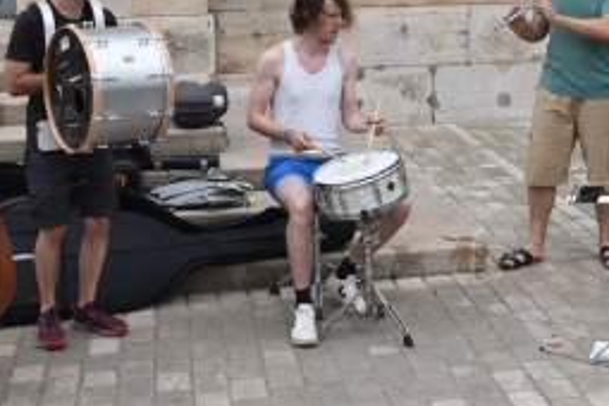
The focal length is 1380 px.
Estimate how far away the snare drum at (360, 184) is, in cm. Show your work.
Endpoints: (312, 184), (408, 184)
True size ~ 39.8 cm
Apparent size = 408 - 312 = 96 px
Distance from the camera = focal length * true size / apparent size = 1380 * 39.8 / 96 = 572.1 cm
